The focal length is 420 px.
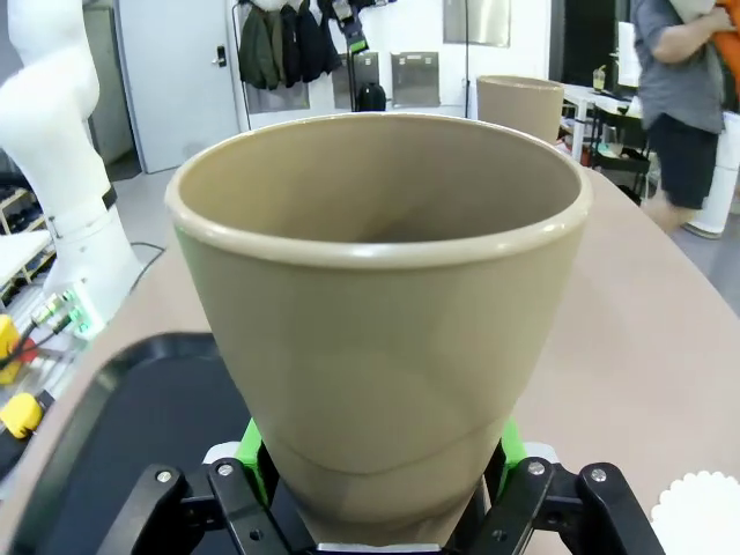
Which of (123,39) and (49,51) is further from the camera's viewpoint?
(123,39)

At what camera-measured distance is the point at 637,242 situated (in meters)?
0.400

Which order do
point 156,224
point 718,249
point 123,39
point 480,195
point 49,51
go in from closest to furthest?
1. point 480,195
2. point 49,51
3. point 718,249
4. point 156,224
5. point 123,39

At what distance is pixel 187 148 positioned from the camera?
3.727m

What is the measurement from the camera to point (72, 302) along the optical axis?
49.7 centimetres

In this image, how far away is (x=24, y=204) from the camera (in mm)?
2169

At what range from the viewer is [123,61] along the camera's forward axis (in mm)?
3086

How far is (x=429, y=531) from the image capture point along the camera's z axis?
0.109 metres

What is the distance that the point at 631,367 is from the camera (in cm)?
25.9

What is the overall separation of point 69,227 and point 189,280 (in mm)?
246

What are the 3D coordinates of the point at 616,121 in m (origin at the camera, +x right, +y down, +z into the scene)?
(1.441, -0.993, 2.027)

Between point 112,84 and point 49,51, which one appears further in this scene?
point 112,84

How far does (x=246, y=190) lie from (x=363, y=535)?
10.0cm

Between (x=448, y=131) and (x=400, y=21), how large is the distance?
3.825m

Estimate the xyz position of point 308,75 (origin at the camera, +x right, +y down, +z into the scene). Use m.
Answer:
(-0.542, -1.841, 3.235)

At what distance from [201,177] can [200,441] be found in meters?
0.203

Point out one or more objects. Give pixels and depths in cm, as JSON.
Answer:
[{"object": "white scalloped paper coaster", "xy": [701, 515], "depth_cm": 15.8}]

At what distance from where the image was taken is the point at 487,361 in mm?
64
